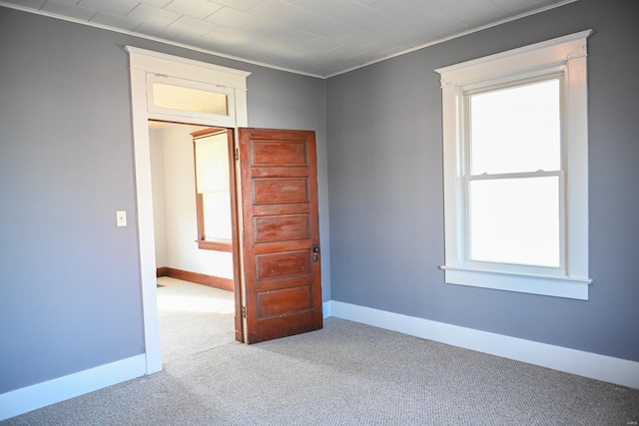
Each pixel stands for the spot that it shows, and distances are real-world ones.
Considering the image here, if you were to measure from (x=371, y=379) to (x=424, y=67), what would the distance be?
2.78m

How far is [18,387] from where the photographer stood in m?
2.82

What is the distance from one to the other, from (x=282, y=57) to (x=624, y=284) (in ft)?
11.2

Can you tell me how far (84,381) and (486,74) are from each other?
3954mm

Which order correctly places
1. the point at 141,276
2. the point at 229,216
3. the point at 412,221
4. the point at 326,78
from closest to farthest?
the point at 141,276, the point at 412,221, the point at 326,78, the point at 229,216

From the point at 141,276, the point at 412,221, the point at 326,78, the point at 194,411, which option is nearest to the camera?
the point at 194,411

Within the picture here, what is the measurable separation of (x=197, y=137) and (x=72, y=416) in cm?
488

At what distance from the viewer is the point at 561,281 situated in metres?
3.16

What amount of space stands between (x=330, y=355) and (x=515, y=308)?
5.21 feet

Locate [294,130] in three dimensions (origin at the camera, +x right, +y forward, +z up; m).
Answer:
(-0.26, 4.37, 0.86)

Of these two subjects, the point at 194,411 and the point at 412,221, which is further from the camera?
the point at 412,221

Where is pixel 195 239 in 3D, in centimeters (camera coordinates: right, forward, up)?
(-209, 707, -45)

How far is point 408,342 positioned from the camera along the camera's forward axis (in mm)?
3922

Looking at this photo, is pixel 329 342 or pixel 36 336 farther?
pixel 329 342

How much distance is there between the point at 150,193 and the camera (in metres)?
3.44

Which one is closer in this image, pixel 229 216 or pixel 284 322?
pixel 284 322

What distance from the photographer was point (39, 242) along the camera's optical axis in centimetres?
294

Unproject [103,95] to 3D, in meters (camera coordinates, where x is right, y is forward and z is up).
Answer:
(-1.65, 3.21, 0.90)

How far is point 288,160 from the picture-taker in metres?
4.22

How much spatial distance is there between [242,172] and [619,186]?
3.00m

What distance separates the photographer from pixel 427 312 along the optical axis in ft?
13.2

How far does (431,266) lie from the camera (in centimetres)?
397

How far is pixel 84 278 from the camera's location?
10.2 feet
